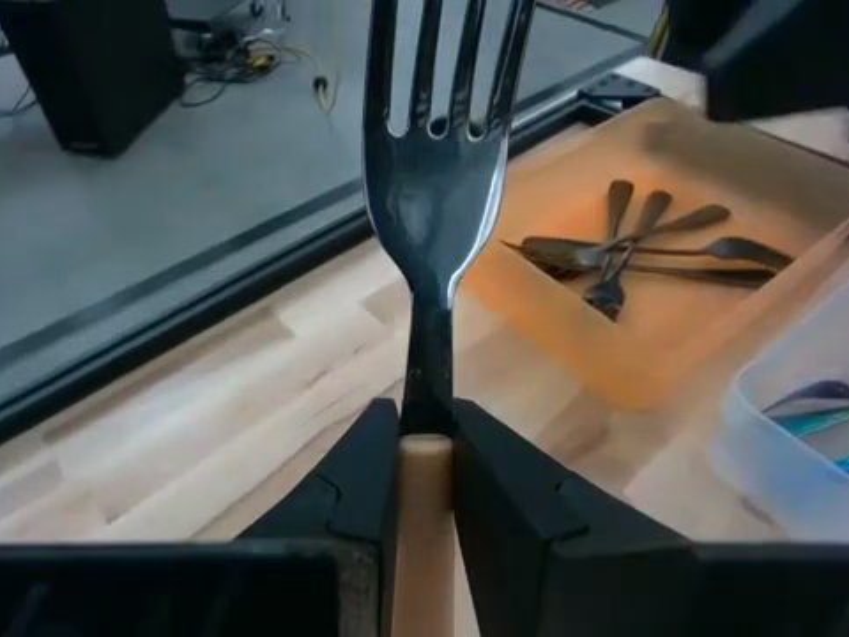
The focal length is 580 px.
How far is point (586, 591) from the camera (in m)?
0.05
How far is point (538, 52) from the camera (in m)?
2.68
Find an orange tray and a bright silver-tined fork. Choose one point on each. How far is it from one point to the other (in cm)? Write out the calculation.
Orange tray: pixel (800, 200), depth ~ 44.2 cm
Bright silver-tined fork: pixel (434, 168), depth ~ 10.2 cm
Offset in the image plane ~ 33.0 cm
Depth offset = 44.2 - 10.2 = 34.0 cm
Straight-line distance = sqrt(offset in the image plane**2 + depth offset**2) = sqrt(33.0**2 + 34.0**2) = 47.4 cm
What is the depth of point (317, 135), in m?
2.31
